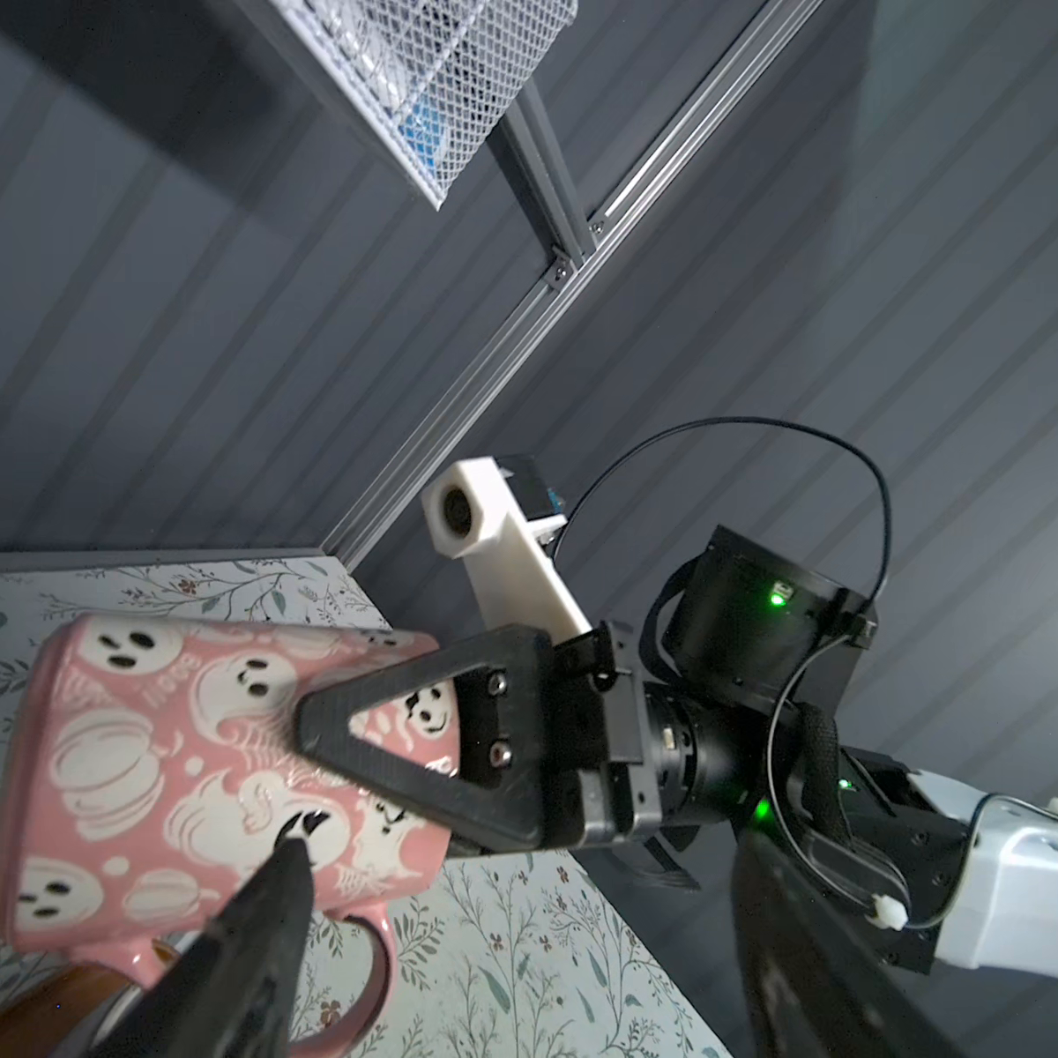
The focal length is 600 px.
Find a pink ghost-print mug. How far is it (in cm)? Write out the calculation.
Position in the image: (159, 787)
Opposite edges: (1, 785), (443, 858)
Size in the image = sqrt((443 - 1)**2 + (858 - 785)**2) = 448 px
True size ~ 11.7 cm
Depth = focal length * true size / size in the image = 600 * 11.7 / 448 = 15.7 cm
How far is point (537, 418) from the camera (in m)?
0.708
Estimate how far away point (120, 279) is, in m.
0.349
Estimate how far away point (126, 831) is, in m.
0.146
